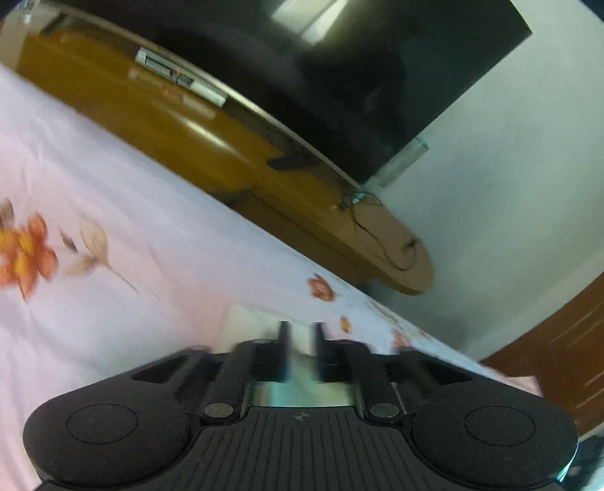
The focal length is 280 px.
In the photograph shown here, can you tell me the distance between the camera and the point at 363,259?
632 mm

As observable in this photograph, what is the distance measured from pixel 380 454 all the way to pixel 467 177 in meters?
1.113

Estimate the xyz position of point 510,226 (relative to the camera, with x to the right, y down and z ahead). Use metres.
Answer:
(0.945, -0.166, 1.030)

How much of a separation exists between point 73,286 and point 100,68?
59.2 centimetres

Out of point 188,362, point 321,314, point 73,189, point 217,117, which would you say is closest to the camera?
point 188,362

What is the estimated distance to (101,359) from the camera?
10.2 centimetres

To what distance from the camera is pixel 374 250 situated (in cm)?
68.7

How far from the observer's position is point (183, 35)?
1.418 feet

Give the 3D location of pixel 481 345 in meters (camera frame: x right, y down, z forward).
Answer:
(1.249, 0.580, 1.632)

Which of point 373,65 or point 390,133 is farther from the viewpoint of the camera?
point 390,133

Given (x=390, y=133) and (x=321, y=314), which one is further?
(x=390, y=133)

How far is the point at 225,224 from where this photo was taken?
227mm

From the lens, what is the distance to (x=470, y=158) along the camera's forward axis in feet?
2.815

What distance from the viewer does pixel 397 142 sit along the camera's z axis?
61.6cm

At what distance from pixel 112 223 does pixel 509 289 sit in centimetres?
172.0

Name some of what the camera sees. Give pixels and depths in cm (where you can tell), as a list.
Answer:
- cloth [245, 321]: 18.0 cm
- long wooden TV console [234, 151]: 51.6 cm
- brown wooden door [566, 340]
- pink sheet [94, 283]: 12.0 cm
- large dark television [378, 76]: 50.8 cm

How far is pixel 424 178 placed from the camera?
3.041 feet
